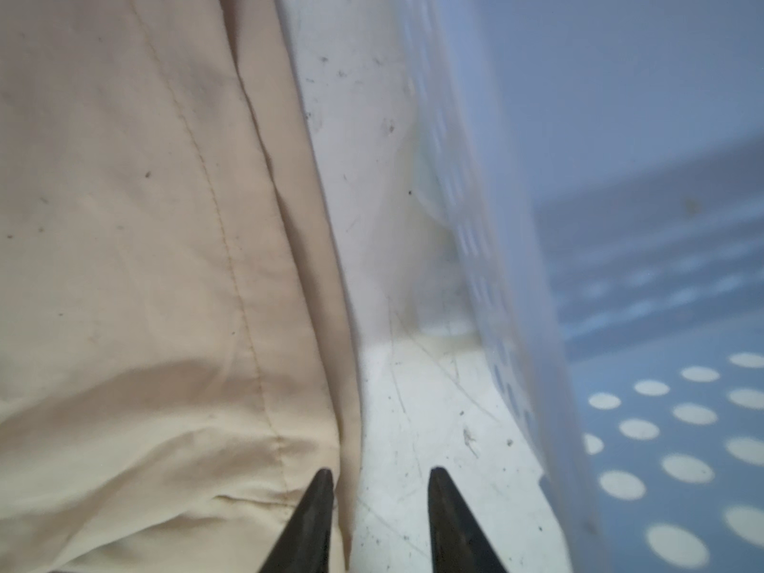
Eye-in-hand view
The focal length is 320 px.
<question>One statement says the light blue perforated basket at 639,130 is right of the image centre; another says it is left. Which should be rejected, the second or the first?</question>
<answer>the second</answer>
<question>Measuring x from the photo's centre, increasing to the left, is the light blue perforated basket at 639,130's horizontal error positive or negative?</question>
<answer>negative</answer>
